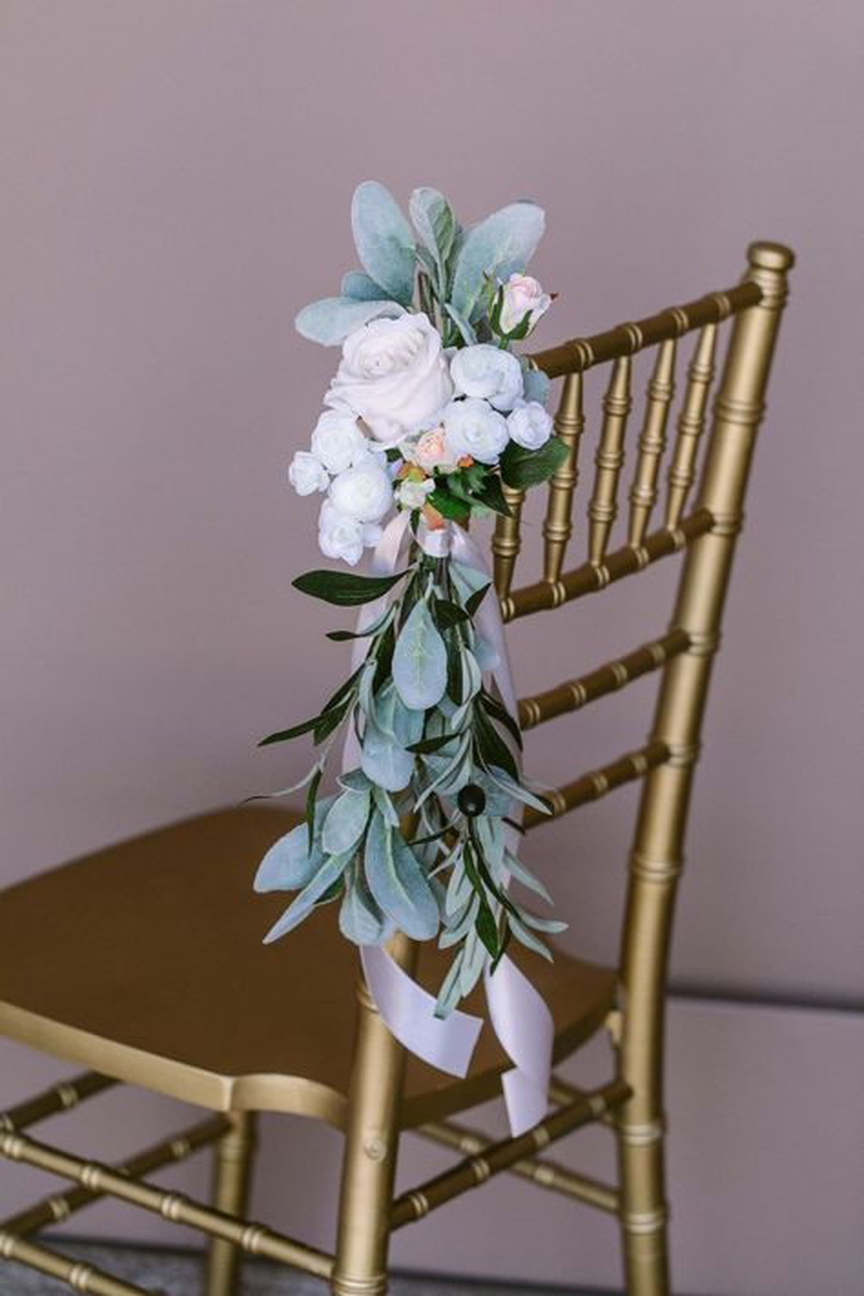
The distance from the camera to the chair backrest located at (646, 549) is 1883 millimetres.
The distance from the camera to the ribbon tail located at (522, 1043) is 1758 millimetres.
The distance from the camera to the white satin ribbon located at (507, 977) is 1744 millimetres.
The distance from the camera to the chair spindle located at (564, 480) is 1770 millimetres.
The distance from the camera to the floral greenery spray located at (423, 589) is 1587 millimetres.
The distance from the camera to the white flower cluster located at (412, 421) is 1510 millimetres.
